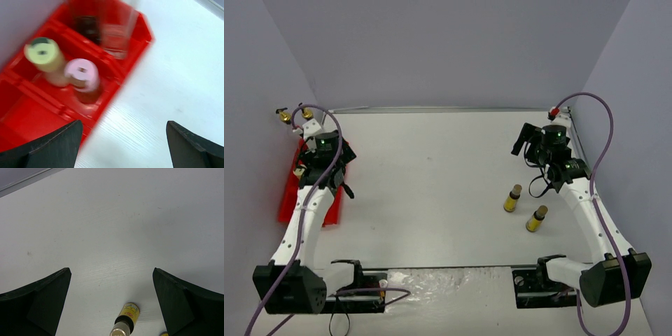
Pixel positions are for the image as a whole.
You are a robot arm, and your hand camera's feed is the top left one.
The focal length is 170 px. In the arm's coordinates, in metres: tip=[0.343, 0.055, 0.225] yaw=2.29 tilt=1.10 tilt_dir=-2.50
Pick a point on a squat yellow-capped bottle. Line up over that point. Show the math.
Squat yellow-capped bottle: pixel (44, 53)
Spot straight below the gripper: (113, 132)
Gap right in the picture ≈ -0.115 m
Gap up in the picture ≈ 0.116 m
Picture right, in the arm's axes = (cos(yaw), sin(yaw)) = (cos(2.29), sin(2.29)) = (-0.659, 0.752)
Picture up, in the arm's axes = (-sin(yaw), cos(yaw)) = (-0.752, -0.659)
Move = gap right × picture right + gap up × picture up = -0.115 × (-0.659, 0.752) + 0.116 × (-0.752, -0.659) = (-0.011, -0.163) m
New position = tip + move = (0.343, 0.055) + (-0.011, -0.163) = (0.332, -0.108) m
Distance to move = √((-0.011)² + (-0.163)²) = 0.163 m
Lined up before the move (within 0.02 m)? 0.163 ≥ 0.02, so no
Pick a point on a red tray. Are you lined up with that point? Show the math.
Red tray: pixel (22, 111)
Spot straight below the gripper: (113, 132)
Gap right in the picture ≈ -0.188 m
Gap up in the picture ≈ 0.040 m
Picture right, in the arm's axes = (cos(yaw), sin(yaw)) = (cos(2.29), sin(2.29)) = (-0.659, 0.752)
Picture up, in the arm's axes = (-sin(yaw), cos(yaw)) = (-0.752, -0.659)
Move = gap right × picture right + gap up × picture up = -0.188 × (-0.659, 0.752) + 0.040 × (-0.752, -0.659) = (0.094, -0.168) m
New position = tip + move = (0.343, 0.055) + (0.094, -0.168) = (0.437, -0.113) m
Distance to move = √(0.094² + (-0.168)²) = 0.193 m
Lined up (within 0.02 m)? 0.193 ≥ 0.02, so no
